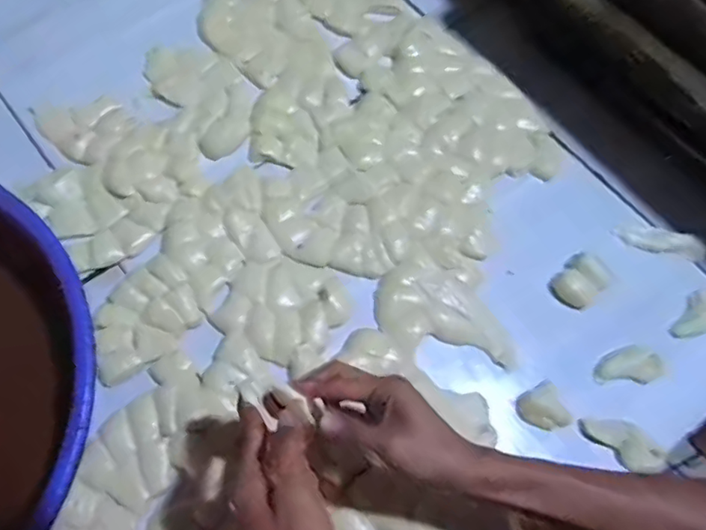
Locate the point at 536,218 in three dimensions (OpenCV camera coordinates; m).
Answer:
(0.203, -0.053, 0.685)

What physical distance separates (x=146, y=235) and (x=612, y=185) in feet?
1.778

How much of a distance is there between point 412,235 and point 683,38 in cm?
32.1

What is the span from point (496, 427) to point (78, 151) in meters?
0.556

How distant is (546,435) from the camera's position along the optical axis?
58.4 centimetres

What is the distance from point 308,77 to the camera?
0.705 meters

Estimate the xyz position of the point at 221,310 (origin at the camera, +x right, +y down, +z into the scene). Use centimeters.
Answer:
(-14.3, 4.9, 58.6)

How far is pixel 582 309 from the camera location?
639mm

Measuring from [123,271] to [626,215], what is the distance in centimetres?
57.1

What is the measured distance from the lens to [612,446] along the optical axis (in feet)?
1.920

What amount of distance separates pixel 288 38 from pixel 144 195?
28.2cm

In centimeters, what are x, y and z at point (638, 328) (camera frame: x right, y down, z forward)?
(28.6, 6.6, 63.1)

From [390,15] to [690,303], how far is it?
0.487 meters

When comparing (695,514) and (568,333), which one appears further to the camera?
(568,333)

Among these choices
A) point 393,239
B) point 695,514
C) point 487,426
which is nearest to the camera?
point 695,514

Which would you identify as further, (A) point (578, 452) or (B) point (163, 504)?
(A) point (578, 452)

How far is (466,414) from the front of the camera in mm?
579

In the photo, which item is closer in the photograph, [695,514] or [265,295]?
[695,514]

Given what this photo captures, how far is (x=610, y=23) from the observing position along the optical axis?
674mm

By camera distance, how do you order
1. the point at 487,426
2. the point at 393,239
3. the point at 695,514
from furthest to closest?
the point at 393,239
the point at 487,426
the point at 695,514

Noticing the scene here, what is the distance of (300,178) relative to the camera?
0.658m

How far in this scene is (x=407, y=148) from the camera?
693mm

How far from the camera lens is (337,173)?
0.658 m
